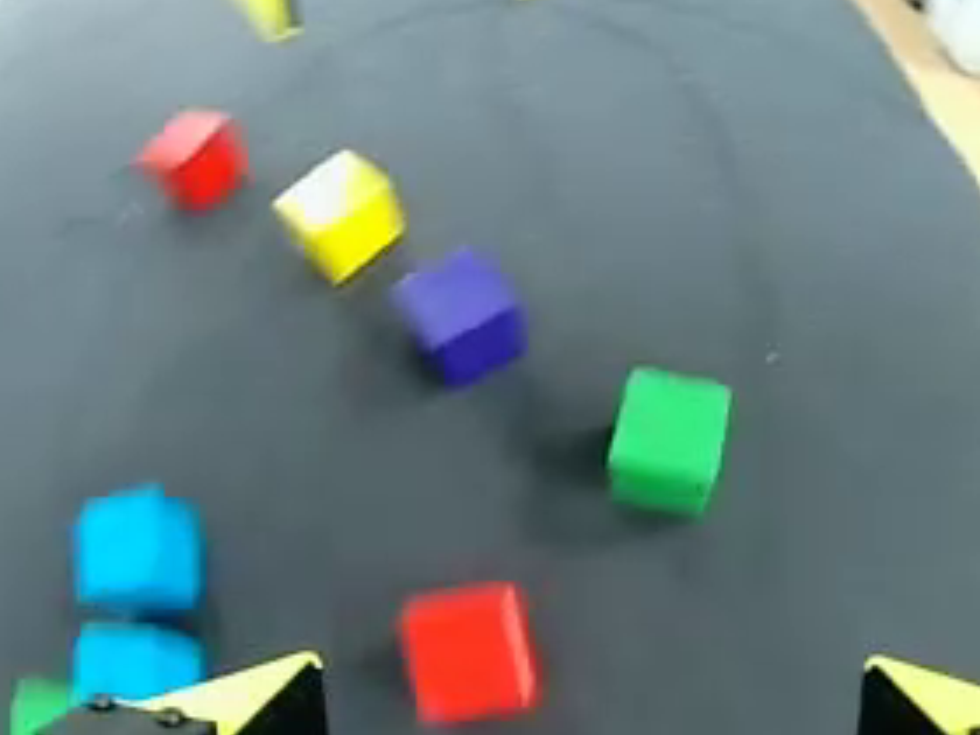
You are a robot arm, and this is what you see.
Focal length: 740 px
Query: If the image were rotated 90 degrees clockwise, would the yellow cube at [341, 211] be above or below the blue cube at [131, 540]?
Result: below
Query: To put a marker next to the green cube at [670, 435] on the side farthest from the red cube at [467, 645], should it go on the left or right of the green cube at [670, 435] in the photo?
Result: right
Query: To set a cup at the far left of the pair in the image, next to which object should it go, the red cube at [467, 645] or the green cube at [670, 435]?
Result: the red cube
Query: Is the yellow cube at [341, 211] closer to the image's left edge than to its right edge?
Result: yes
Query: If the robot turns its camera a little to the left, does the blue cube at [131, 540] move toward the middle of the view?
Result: yes
